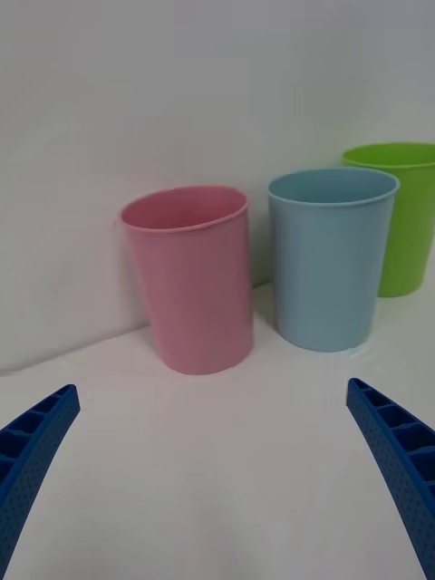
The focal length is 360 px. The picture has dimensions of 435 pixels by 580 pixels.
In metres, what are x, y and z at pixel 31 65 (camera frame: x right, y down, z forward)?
(-0.211, -0.258, 0.402)

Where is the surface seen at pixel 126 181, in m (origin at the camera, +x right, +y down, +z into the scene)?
(-0.126, -0.155, 0.499)

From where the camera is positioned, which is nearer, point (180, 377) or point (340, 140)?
point (180, 377)

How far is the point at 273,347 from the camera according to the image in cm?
54.3

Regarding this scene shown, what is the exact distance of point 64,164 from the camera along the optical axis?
0.460m

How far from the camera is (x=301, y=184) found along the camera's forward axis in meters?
0.526

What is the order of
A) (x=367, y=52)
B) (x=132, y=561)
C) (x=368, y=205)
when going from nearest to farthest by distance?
(x=132, y=561)
(x=368, y=205)
(x=367, y=52)

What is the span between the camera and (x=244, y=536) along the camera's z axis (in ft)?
1.063

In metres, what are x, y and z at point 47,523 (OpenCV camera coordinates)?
(-0.172, 0.236, 0.360)

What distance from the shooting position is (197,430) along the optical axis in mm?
434

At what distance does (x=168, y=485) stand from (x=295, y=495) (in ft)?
0.436

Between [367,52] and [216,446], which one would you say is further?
[367,52]

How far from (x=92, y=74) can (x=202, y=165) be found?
0.181 m

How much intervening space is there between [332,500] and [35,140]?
0.521 m

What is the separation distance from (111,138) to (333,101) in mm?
353

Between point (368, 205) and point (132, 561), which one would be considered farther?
point (368, 205)

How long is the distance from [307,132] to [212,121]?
0.543ft

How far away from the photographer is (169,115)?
48.2cm

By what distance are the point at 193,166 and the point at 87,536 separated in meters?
0.472

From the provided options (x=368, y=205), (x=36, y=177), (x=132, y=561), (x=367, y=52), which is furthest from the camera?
(x=367, y=52)

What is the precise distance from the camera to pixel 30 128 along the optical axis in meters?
0.428

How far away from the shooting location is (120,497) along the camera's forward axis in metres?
0.372

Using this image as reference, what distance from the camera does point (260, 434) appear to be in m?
0.416
